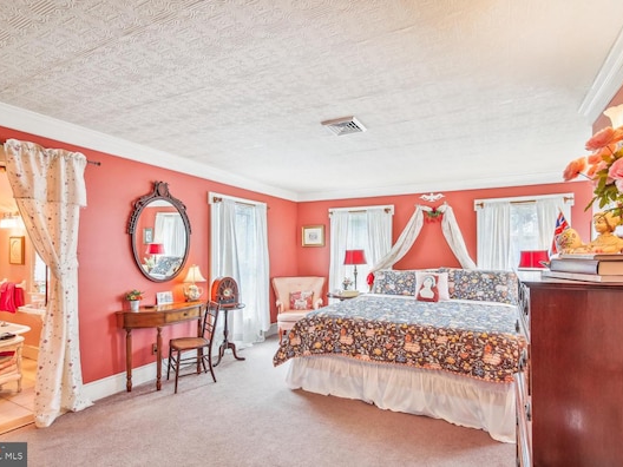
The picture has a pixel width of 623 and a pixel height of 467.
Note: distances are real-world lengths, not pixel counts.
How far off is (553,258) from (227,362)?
163 inches

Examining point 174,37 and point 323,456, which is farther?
point 323,456

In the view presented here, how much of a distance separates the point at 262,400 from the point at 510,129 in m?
3.45

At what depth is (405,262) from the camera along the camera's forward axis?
5.65 m

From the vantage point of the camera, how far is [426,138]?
11.0 ft

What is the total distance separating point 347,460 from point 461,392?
115 cm

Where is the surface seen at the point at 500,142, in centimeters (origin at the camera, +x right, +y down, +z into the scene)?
(195, -94, 344)

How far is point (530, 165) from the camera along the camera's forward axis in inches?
170

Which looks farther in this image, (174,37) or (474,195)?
(474,195)

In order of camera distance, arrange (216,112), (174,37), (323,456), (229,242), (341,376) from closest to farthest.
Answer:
1. (174,37)
2. (323,456)
3. (216,112)
4. (341,376)
5. (229,242)

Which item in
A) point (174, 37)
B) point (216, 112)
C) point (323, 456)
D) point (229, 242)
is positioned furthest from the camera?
point (229, 242)

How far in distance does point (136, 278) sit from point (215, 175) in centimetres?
171

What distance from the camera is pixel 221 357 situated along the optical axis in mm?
4577

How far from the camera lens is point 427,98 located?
2.49 m

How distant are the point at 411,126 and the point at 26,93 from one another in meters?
2.99

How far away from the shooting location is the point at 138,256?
383 centimetres

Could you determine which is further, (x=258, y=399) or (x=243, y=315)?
(x=243, y=315)

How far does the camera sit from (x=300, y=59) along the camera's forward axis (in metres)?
2.04

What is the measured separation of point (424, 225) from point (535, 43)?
3.90 meters

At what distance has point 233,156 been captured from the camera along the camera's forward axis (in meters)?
4.11

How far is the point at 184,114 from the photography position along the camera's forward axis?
2.92 meters

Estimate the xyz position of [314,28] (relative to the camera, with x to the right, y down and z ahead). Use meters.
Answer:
(0.02, -1.04, 1.75)

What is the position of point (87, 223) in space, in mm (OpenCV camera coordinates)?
(-2125, -96, 3401)
